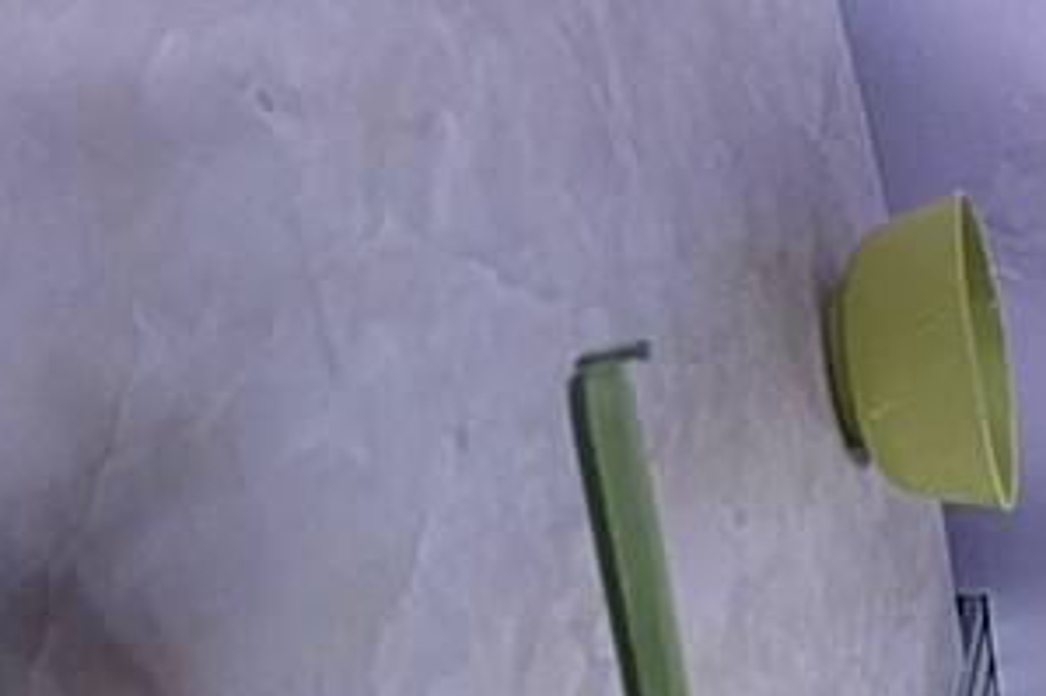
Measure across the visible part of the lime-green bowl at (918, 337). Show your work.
True span: about 9.4 cm
Edges: (896, 221), (942, 497)
Span in the image = sqrt((942 - 896)^2 + (497 - 221)^2) = 280 px
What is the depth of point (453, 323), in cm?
19.1
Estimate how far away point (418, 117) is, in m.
0.186
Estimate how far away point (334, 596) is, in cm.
15.7
